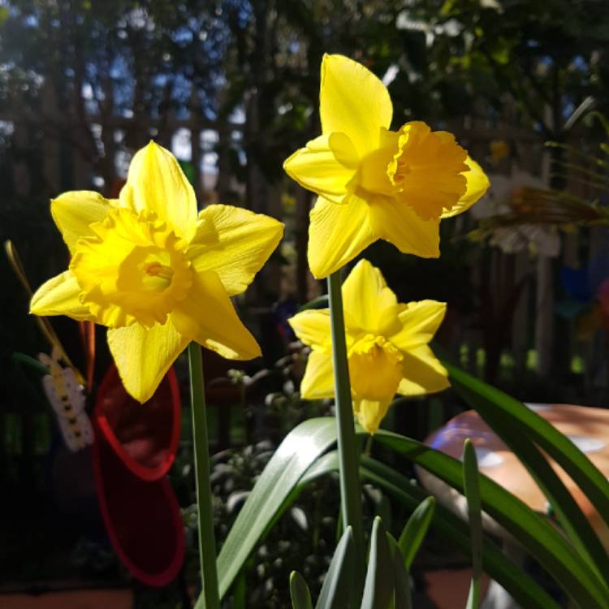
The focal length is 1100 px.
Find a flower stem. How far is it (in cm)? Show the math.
Location: (345, 427)
Opposite edges: (333, 274), (362, 585)
Apparent size = √((362 - 333)² + (585 - 274)²) = 312 px
Real size ≈ 12.8 cm
Depth = focal length · real size / apparent size = 1100 · 12.8 / 312 = 45.1 cm
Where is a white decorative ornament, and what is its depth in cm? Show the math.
Location: (66, 403)
Opposite edges: (53, 349), (83, 447)
Apparent size = √((83 - 53)² + (447 - 349)²) = 102 px
Real size ≈ 6.2 cm
Depth = focal length · real size / apparent size = 1100 · 6.2 / 102 = 66.9 cm
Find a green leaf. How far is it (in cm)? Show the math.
Location: (272, 494)
Opposite edges: (197, 607), (324, 417)
Apparent size = √((324 - 197)² + (607 - 417)²) = 229 px
Real size ≈ 10.9 cm
Depth = focal length · real size / apparent size = 1100 · 10.9 / 229 = 52.4 cm
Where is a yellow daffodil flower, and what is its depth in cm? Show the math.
Location: (157, 269)
Opposite edges: (54, 220), (259, 349)
Apparent size = √((259 - 54)² + (349 - 220)²) = 242 px
Real size ≈ 9.5 cm
Depth = focal length · real size / apparent size = 1100 · 9.5 / 242 = 43.2 cm
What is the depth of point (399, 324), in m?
0.546
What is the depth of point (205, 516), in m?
0.421
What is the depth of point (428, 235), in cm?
43.3
